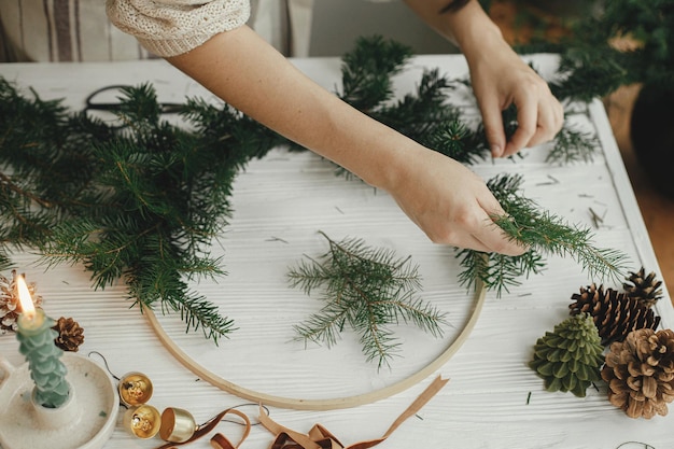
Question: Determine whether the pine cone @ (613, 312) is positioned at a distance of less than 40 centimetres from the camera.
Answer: no

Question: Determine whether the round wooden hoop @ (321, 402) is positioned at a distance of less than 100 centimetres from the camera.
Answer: yes

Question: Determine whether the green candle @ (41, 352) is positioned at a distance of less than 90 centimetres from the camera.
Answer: yes

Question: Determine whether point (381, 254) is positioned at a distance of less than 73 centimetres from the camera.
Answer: no

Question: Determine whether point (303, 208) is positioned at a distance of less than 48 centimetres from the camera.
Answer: no

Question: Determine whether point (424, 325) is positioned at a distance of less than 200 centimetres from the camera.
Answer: yes

